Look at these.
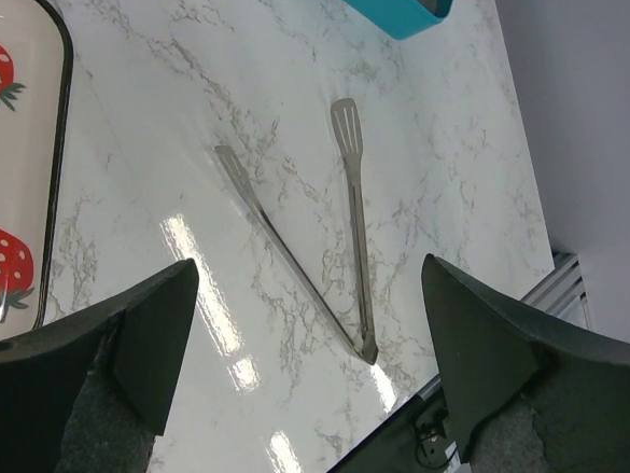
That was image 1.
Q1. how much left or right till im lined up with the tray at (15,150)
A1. left 20.4 cm

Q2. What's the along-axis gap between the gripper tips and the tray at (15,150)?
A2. around 13.9 cm

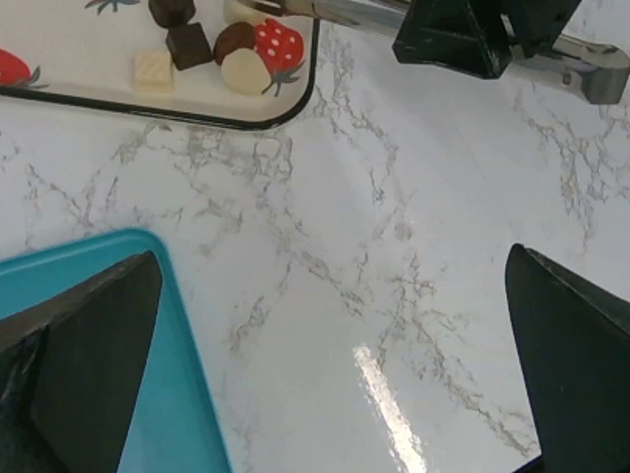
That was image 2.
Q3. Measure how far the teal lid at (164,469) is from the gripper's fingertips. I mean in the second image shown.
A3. around 25.4 cm

